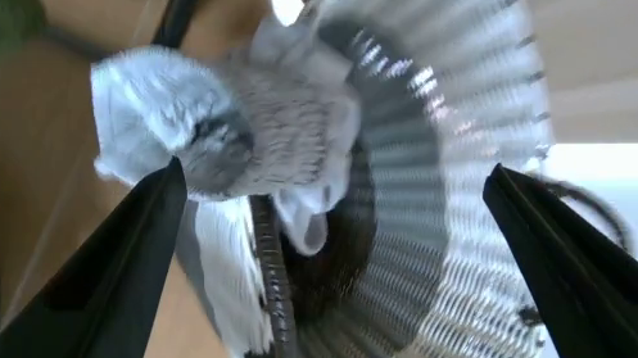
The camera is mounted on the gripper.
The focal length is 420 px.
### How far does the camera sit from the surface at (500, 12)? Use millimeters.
I'd say 407 millimeters.

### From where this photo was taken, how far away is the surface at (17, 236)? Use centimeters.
About 56.9 centimeters from the camera.

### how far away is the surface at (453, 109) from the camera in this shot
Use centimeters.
Depth: 48.5 centimeters.

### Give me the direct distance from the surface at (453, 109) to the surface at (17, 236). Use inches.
Roughly 24.3 inches in a straight line.

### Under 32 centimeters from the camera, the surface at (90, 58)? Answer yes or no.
No.

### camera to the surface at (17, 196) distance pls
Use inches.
Somewhere near 22.3 inches.

